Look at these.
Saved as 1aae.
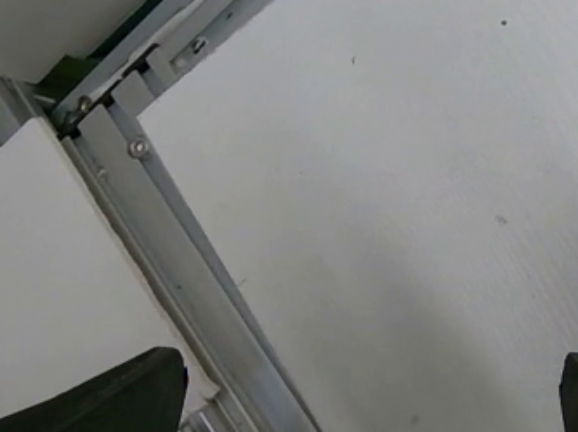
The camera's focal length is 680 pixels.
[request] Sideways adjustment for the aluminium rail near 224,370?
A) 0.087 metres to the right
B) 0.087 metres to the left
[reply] B) 0.087 metres to the left
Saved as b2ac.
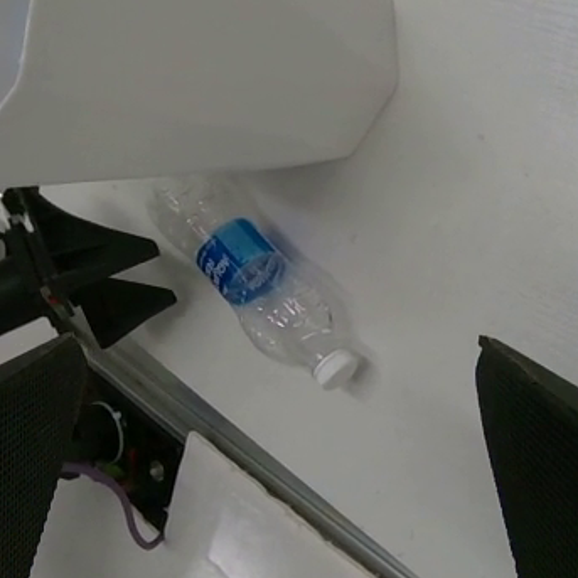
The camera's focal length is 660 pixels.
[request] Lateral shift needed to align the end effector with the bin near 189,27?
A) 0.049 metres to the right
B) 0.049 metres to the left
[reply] B) 0.049 metres to the left
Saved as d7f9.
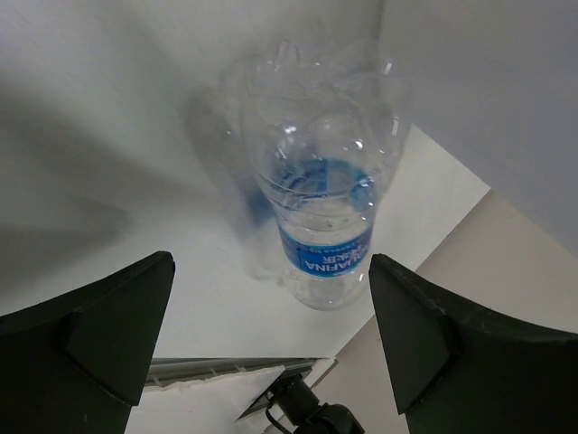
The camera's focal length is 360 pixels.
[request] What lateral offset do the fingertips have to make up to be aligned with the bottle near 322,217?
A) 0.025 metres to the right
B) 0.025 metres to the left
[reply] A) 0.025 metres to the right
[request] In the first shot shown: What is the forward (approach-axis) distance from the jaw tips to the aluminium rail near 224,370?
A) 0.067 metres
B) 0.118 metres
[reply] B) 0.118 metres
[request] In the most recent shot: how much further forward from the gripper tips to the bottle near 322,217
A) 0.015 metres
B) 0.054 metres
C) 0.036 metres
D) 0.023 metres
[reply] C) 0.036 metres
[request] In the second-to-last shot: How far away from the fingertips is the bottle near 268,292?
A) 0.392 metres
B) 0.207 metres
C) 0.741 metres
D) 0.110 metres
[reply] A) 0.392 metres
